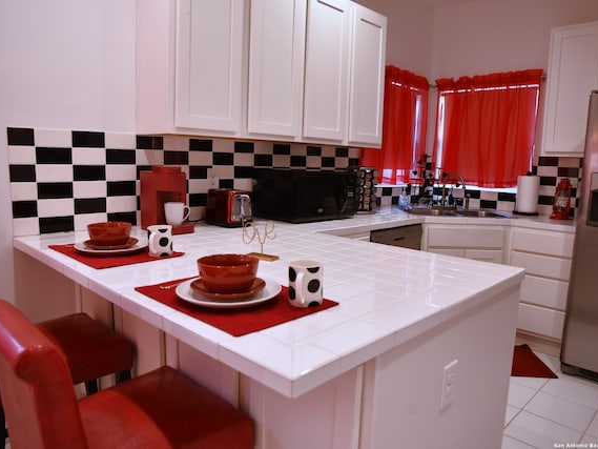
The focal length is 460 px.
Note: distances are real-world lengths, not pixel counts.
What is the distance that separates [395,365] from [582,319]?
2302 millimetres

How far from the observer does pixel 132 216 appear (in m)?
2.31

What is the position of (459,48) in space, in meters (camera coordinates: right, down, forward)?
(1.42, -1.55, 4.01)

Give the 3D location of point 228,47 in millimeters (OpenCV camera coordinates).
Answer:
(-338, -849, 2204)

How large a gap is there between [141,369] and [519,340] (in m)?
2.80

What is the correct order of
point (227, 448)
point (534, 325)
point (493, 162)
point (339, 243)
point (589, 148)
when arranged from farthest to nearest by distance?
point (493, 162) > point (534, 325) > point (589, 148) > point (339, 243) > point (227, 448)

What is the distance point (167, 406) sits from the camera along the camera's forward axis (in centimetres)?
112

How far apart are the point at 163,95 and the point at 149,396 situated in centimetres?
136

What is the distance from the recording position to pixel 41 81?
76.0 inches

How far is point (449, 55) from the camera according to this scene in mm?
4080

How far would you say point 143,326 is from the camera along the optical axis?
149 centimetres

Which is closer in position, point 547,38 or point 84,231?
point 84,231

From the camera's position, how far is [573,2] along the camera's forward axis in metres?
3.36

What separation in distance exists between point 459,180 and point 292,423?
3.39 m

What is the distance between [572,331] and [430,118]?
223 centimetres

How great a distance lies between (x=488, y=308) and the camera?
4.69 feet

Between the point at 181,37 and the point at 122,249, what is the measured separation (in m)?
0.99

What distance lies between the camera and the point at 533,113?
11.7ft

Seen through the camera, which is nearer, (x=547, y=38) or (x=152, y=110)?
(x=152, y=110)

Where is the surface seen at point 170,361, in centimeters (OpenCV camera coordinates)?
(-39, 41, 138)

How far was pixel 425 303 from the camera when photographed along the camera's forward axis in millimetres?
1170

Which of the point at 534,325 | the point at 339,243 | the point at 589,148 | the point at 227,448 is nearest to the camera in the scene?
the point at 227,448
